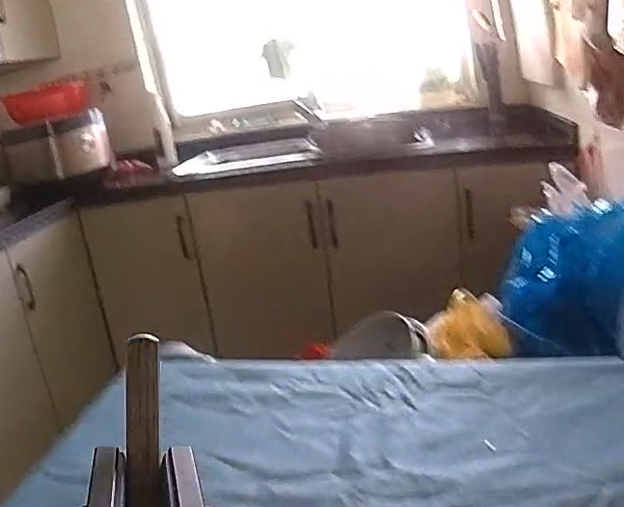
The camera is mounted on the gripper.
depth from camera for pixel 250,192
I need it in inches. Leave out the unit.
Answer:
62.2
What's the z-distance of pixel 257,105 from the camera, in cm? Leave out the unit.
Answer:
215.5
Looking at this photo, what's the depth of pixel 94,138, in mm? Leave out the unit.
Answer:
1682
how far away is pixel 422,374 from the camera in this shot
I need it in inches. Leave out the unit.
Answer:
24.5
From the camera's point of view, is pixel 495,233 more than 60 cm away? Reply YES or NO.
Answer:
YES
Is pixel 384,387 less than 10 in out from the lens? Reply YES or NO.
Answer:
NO
